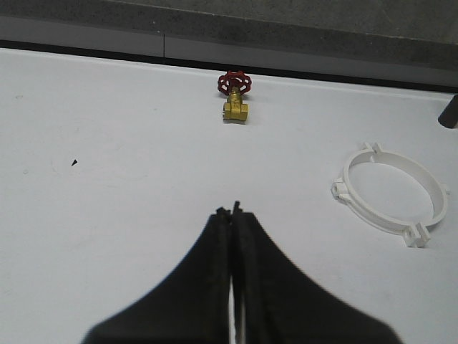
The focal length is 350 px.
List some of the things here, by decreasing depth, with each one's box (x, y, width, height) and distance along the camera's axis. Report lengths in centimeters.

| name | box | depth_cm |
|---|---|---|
| brass valve with red handle | [218, 71, 34, 51] | 53.0 |
| white plastic ring | [331, 143, 118, 104] | 39.6 |

